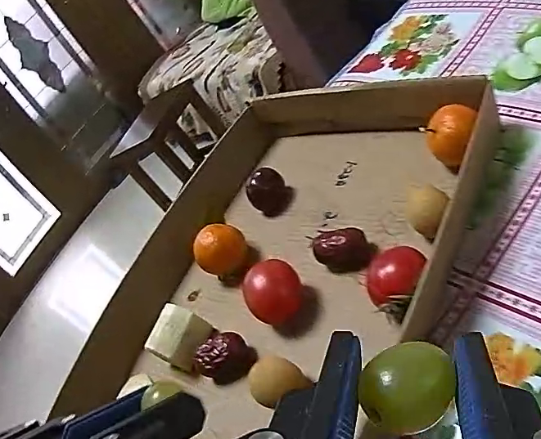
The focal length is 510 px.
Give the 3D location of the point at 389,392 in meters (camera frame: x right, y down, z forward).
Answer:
(0.026, 0.040, 0.109)

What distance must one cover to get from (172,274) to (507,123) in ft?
0.81

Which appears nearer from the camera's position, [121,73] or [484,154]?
[484,154]

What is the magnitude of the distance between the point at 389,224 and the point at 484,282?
70mm

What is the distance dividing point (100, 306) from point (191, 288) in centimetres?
210.5

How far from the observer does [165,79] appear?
241.1 cm

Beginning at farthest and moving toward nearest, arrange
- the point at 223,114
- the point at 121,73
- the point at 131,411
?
the point at 121,73 > the point at 223,114 > the point at 131,411

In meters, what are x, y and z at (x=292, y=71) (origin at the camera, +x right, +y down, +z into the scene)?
(0.058, -0.473, 1.579)

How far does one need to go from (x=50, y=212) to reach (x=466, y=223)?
3088 mm

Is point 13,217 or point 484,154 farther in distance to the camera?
point 13,217

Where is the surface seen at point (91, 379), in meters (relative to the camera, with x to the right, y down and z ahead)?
(-0.124, 0.103, 0.310)

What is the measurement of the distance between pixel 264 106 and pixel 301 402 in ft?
1.07

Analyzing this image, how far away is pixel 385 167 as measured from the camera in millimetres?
314

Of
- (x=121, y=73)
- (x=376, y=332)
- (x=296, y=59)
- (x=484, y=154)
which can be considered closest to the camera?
(x=376, y=332)

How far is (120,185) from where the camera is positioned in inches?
120.00

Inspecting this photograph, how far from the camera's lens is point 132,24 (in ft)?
9.74

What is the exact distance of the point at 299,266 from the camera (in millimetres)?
296

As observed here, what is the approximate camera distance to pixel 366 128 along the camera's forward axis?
0.35 m

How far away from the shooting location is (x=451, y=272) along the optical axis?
0.23m

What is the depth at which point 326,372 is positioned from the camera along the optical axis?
0.10 metres

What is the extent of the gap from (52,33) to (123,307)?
289.9 cm

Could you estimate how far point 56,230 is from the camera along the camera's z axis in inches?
117.66

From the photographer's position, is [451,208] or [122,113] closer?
[451,208]
